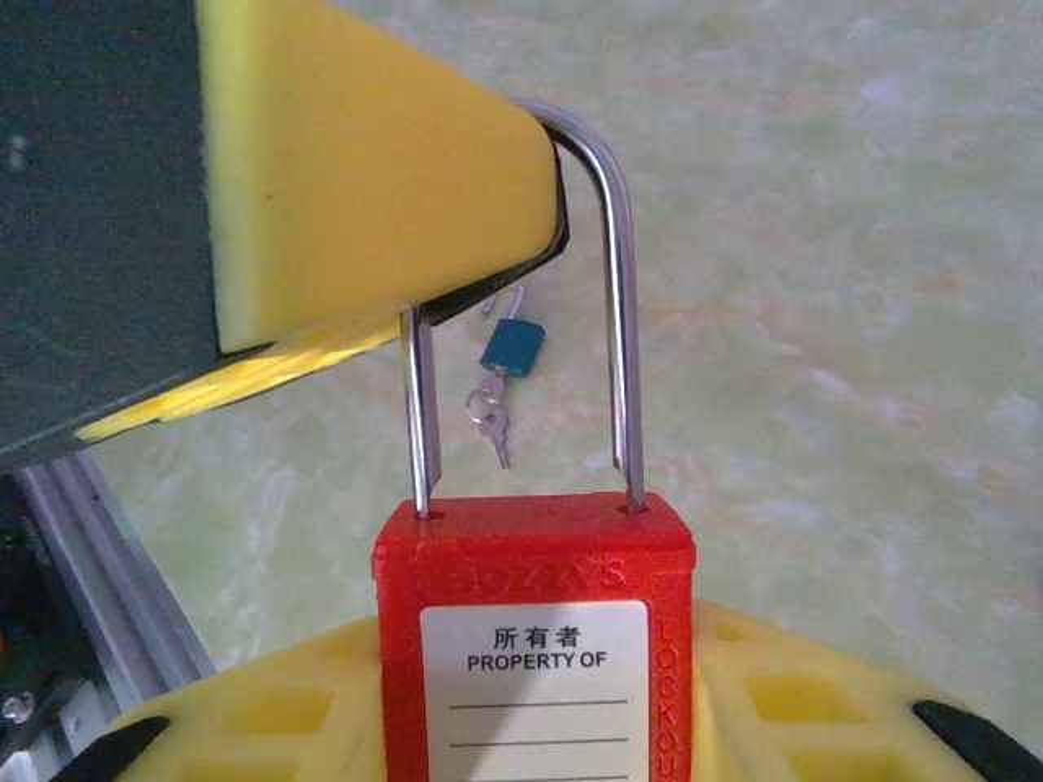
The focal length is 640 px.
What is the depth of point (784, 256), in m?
0.270
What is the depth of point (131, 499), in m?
0.359
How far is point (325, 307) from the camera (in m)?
0.060
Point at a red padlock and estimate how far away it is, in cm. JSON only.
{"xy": [538, 644], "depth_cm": 7.4}
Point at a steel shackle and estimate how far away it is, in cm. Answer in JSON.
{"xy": [616, 294], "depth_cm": 8.0}
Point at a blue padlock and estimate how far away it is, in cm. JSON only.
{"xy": [512, 346], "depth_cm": 29.3}
